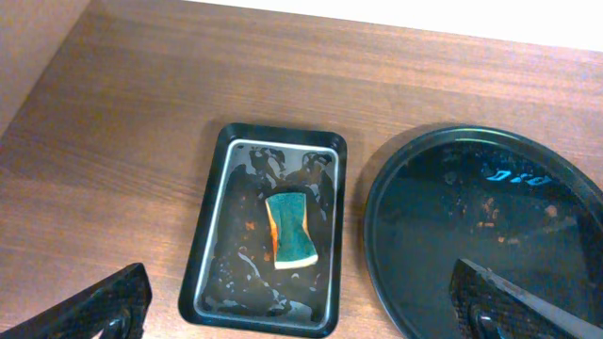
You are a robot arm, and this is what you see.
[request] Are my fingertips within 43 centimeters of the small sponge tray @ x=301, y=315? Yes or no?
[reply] yes
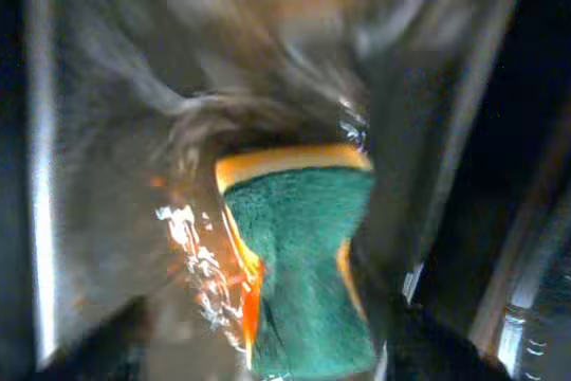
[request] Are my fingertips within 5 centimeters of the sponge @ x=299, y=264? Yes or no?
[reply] yes
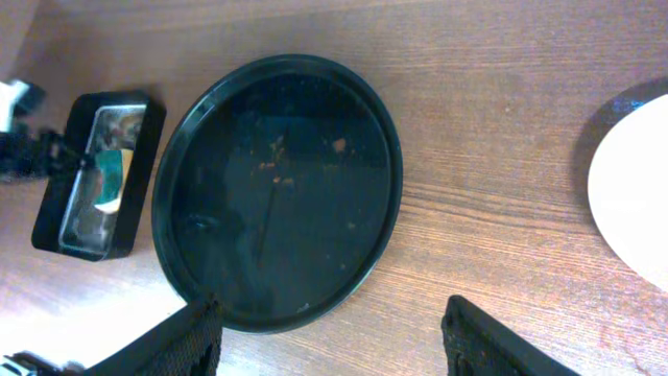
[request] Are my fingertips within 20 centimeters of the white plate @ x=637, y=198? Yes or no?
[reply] no
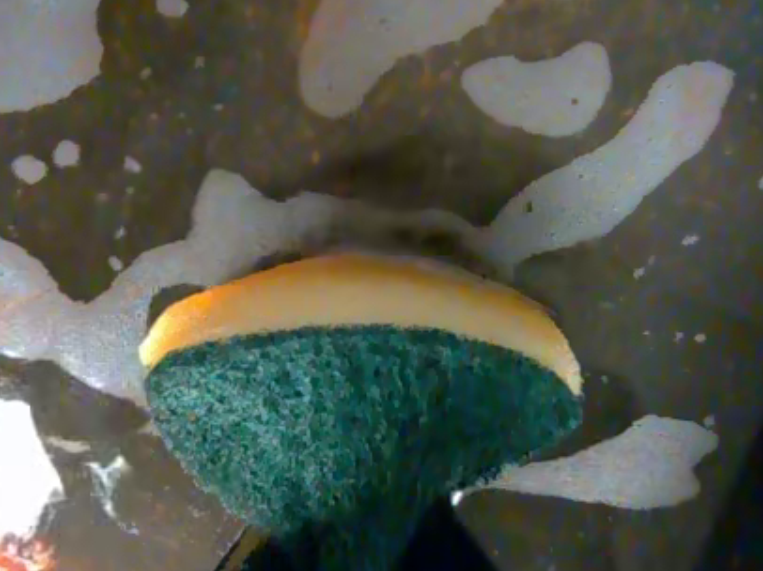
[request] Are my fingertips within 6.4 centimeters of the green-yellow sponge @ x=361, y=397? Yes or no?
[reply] yes
